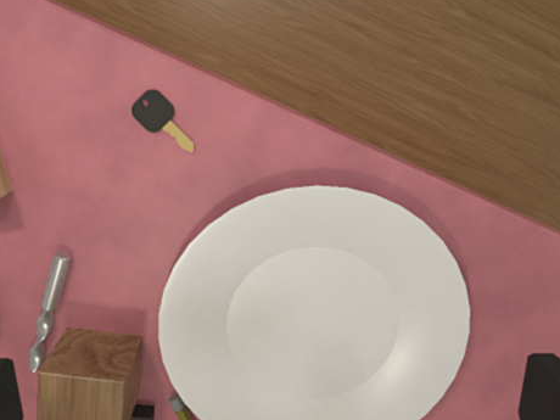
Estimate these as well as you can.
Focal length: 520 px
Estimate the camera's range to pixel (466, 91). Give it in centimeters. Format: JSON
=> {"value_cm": 95.1}
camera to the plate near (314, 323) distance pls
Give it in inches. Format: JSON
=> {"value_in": 14.5}
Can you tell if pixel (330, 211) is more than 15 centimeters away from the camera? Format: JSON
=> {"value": true}
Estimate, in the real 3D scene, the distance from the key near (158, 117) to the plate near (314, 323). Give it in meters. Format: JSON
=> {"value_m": 0.176}
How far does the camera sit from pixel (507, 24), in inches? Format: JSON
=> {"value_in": 36.1}
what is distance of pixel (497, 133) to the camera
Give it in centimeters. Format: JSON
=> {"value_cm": 97.7}
